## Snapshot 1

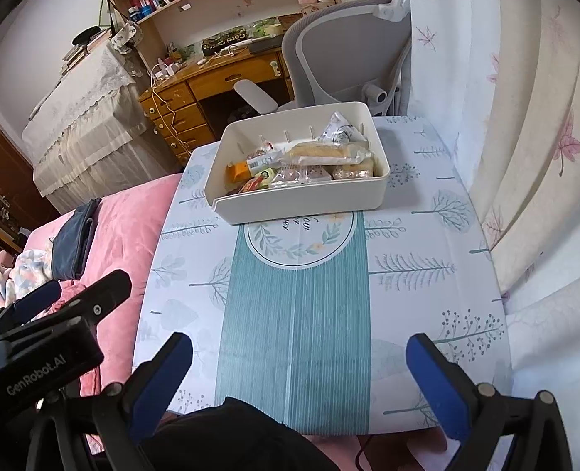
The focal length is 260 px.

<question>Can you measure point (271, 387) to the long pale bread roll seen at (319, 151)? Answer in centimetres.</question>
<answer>~37.1 centimetres</answer>
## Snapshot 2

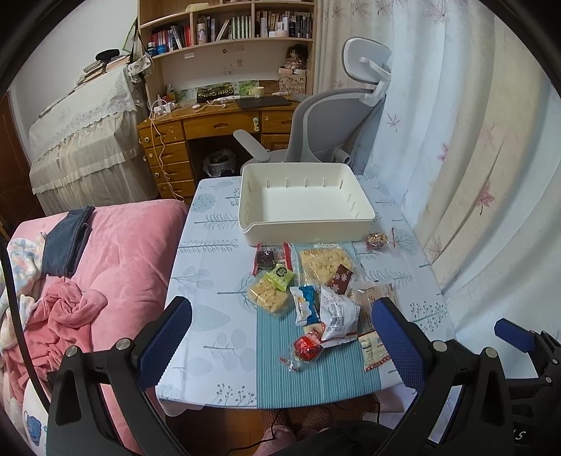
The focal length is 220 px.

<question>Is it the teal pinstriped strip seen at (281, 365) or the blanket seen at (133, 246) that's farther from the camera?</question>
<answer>The blanket</answer>
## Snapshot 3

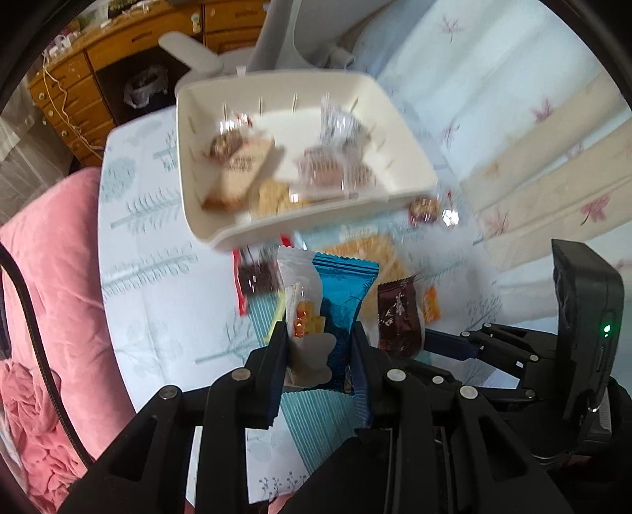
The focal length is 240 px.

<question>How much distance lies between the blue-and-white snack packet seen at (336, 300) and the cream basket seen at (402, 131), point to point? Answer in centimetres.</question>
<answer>~32.7 centimetres</answer>
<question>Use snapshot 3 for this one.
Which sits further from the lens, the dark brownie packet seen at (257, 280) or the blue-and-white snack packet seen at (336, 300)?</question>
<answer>The dark brownie packet</answer>
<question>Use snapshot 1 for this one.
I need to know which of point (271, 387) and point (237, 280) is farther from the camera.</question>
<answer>Point (237, 280)</answer>
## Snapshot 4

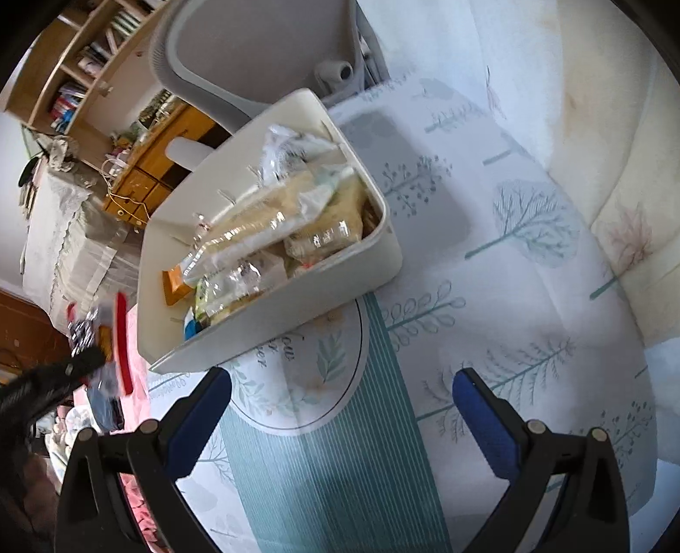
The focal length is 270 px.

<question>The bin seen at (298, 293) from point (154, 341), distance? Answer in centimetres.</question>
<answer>~23.7 centimetres</answer>
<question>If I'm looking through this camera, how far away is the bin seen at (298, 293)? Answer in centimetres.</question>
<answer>~18.1 centimetres</answer>
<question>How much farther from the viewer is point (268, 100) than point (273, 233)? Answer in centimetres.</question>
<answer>~22.6 centimetres</answer>
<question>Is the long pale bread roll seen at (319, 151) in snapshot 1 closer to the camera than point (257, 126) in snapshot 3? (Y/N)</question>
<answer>N</answer>
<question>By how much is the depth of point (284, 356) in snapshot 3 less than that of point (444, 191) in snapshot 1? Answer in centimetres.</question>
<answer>32.1 centimetres</answer>
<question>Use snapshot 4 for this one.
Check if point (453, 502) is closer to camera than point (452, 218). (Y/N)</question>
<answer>Y</answer>
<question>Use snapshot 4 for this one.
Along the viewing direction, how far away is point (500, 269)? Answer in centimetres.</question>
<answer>~19.5 centimetres</answer>
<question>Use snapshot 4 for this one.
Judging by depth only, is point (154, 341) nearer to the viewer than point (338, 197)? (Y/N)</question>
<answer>N</answer>
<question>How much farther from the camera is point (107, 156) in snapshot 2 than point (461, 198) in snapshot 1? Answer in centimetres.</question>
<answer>66.5 centimetres</answer>
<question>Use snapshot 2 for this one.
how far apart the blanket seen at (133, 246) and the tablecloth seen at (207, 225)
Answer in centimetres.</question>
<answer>~36.9 centimetres</answer>
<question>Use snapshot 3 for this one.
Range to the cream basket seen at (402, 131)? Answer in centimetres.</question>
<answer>~31.4 centimetres</answer>
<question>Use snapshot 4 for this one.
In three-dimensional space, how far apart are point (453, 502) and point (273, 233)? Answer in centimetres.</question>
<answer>~26.0 centimetres</answer>
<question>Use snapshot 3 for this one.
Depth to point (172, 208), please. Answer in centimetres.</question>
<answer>~29.1 centimetres</answer>
